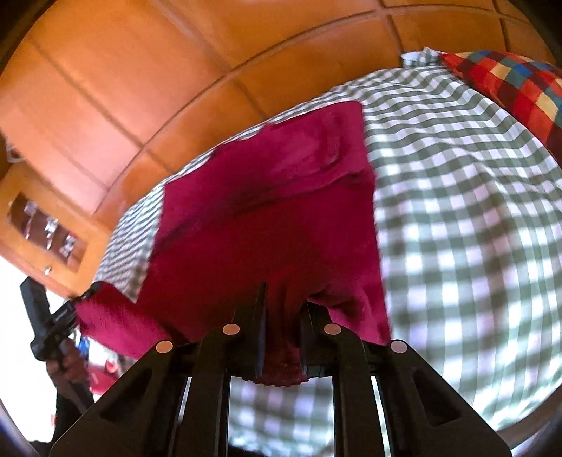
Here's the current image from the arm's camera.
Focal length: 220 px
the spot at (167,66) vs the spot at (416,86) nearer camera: the spot at (416,86)
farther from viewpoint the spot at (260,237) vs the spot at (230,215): the spot at (230,215)
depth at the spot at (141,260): 426 millimeters
